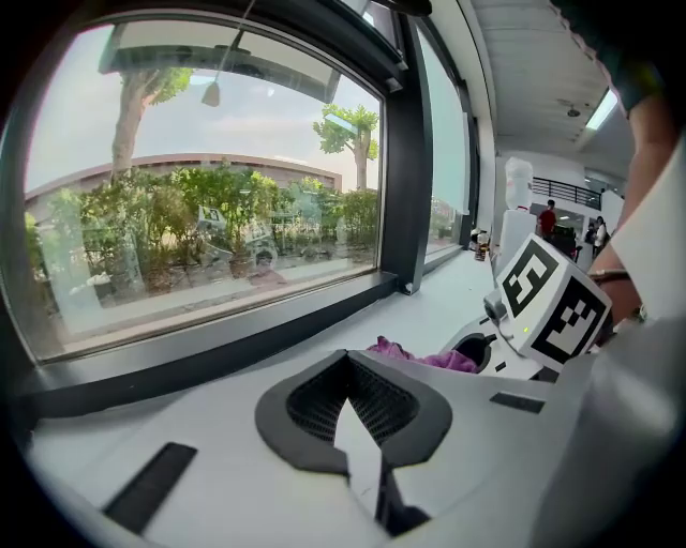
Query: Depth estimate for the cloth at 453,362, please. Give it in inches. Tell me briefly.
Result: The depth of the cloth at 453,362 is 5.6 inches.
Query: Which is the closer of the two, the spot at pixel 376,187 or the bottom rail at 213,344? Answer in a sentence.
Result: Depth-wise, of the spot at pixel 376,187 and the bottom rail at 213,344, the nearer is the bottom rail at 213,344.
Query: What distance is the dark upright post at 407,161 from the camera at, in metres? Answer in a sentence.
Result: Looking through the camera, the dark upright post at 407,161 is about 0.364 metres away.
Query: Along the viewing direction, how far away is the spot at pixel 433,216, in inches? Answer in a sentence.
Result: The range from the camera to the spot at pixel 433,216 is 32.1 inches.
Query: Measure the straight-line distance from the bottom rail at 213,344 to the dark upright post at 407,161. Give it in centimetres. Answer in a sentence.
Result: The vector from the bottom rail at 213,344 to the dark upright post at 407,161 has a length of 55.0 centimetres.
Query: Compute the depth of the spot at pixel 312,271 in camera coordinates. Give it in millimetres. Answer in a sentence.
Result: The spot at pixel 312,271 lies at roughly 360 millimetres from the camera.
